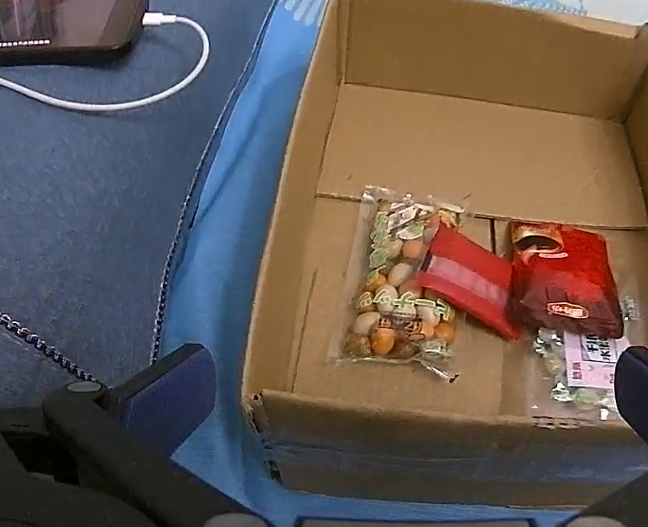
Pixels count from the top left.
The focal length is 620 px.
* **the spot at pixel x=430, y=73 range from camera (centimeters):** 49.9
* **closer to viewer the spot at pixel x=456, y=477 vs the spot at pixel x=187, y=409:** spot at pixel x=187, y=409
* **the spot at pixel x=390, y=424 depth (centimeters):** 27.1
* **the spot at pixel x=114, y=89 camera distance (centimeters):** 35.8
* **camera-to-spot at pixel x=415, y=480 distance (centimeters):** 32.7
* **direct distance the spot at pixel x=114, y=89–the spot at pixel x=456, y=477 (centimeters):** 30.3
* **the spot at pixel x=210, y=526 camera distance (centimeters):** 6.5
